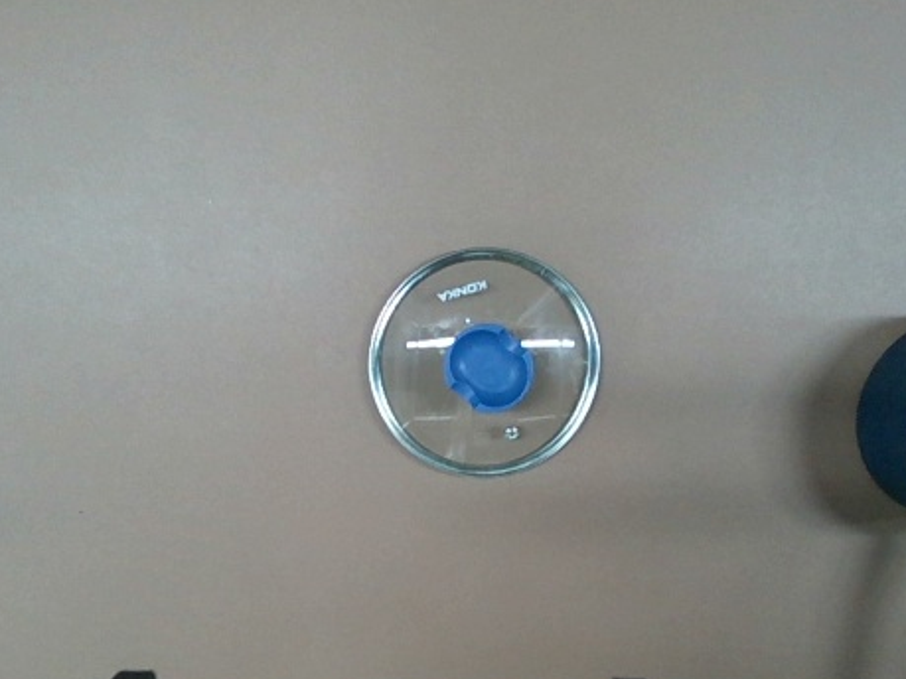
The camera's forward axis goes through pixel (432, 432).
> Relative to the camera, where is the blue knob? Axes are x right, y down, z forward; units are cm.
[3.9, -4.3, 52.0]
